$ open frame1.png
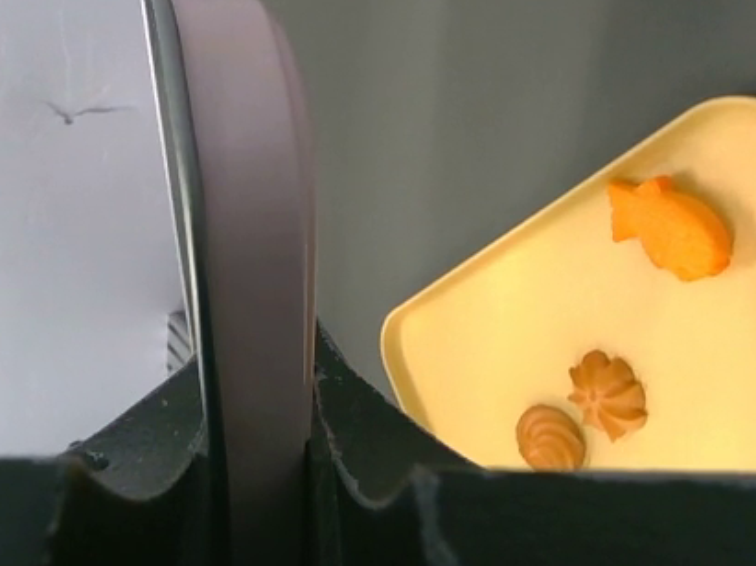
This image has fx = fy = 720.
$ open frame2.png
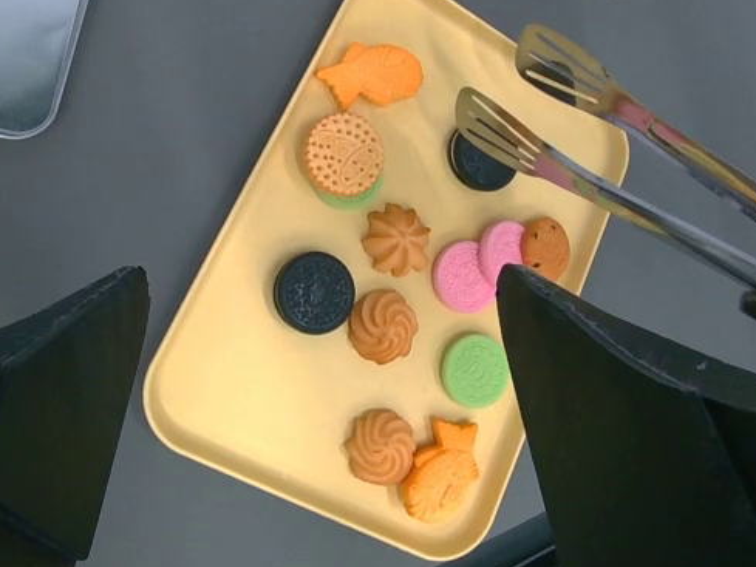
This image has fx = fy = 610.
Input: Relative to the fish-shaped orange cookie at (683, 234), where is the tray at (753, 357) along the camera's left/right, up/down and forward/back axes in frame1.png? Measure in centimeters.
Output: Right 3 centimetres; down 5 centimetres; back 0 centimetres.
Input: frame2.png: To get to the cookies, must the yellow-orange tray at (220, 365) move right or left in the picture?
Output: Right.
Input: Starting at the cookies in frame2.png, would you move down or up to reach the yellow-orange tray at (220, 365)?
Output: Down.
